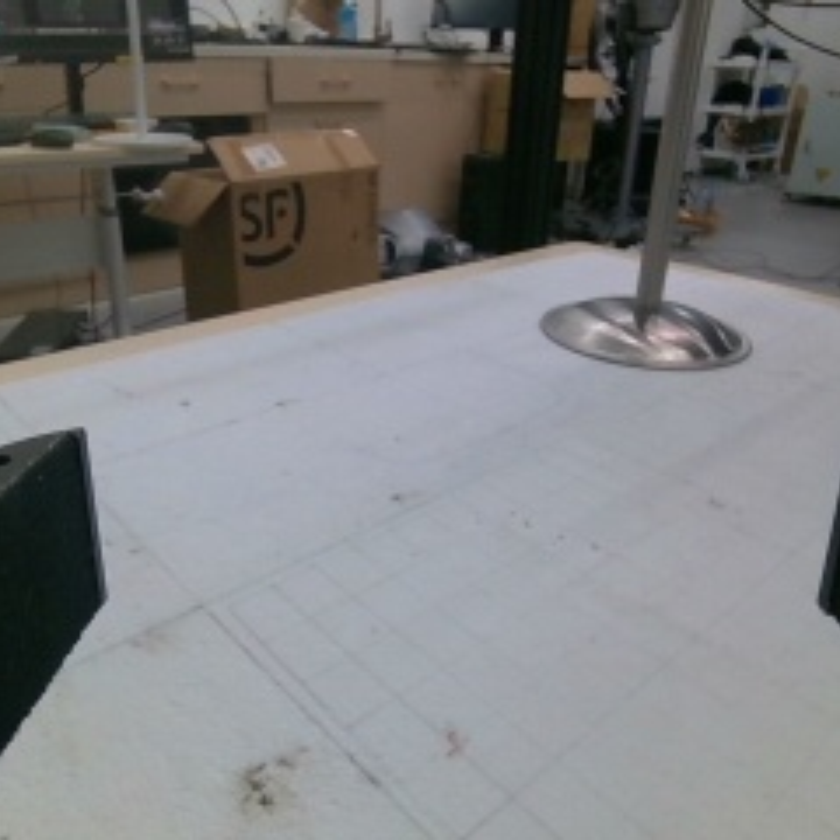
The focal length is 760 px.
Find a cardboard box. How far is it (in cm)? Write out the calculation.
Pixel: (281, 218)
Edges: (179, 234), (374, 193)
Span in pixels = √((374 − 179)² + (234 − 193)²) = 199 px
Actual span ≈ 52.6 cm
Distance from the camera = focal length × actual span ÷ span in pixels = 760 × 52.6 ÷ 199 = 200.9 cm
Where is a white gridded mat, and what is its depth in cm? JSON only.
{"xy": [432, 579], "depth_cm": 29.6}
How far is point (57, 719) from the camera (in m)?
0.225
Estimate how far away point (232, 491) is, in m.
0.352
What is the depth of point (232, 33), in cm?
271.7
